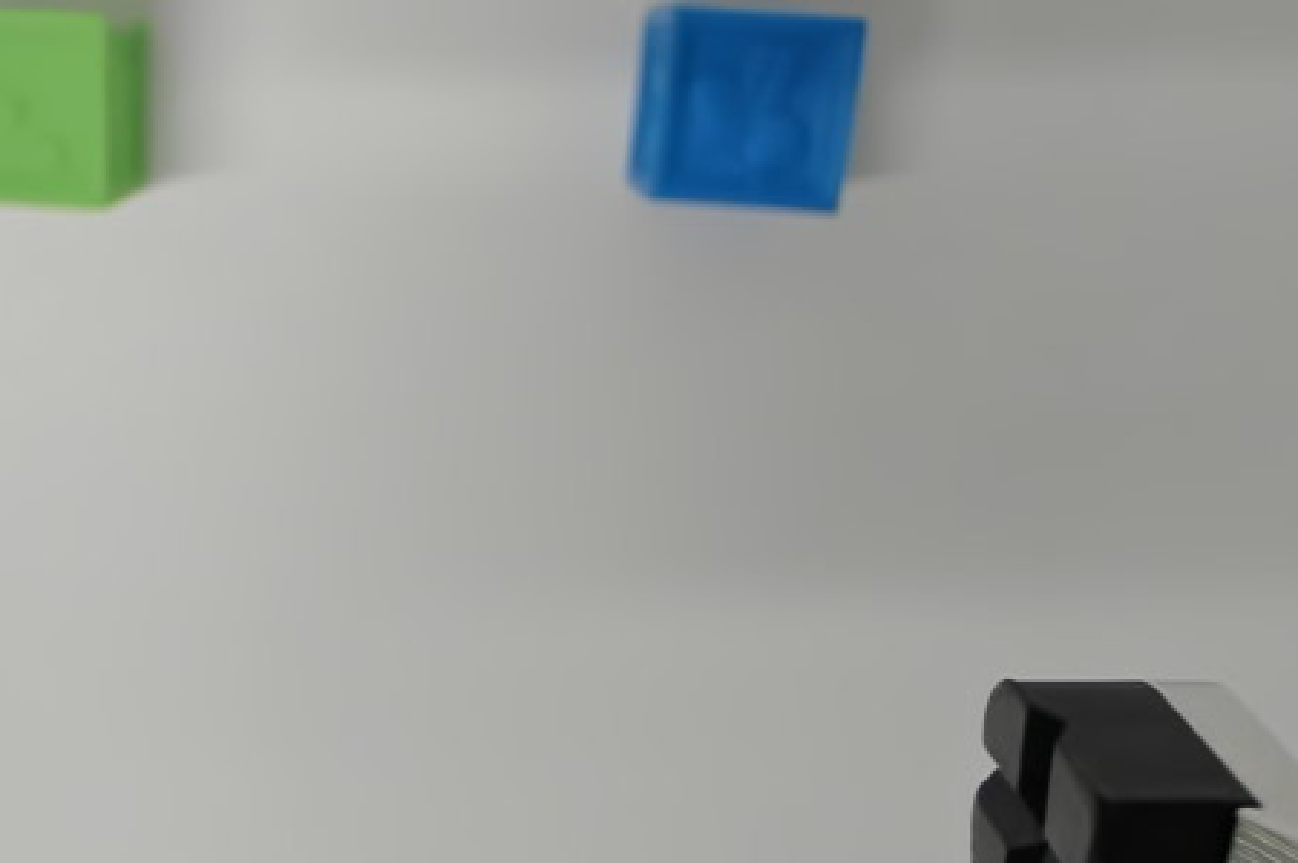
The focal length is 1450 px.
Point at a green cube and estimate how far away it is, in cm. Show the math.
Pixel: (21, 107)
Edge pixels: (28, 10), (28, 205)
Size in pixels = 205 - 10 = 195 px
Actual size ~ 5.4 cm
Depth = focal length * actual size / size in pixels = 1450 * 5.4 / 195 = 40.2 cm
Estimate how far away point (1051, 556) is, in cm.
48.4
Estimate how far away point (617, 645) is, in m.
0.490
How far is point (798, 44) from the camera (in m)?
0.408
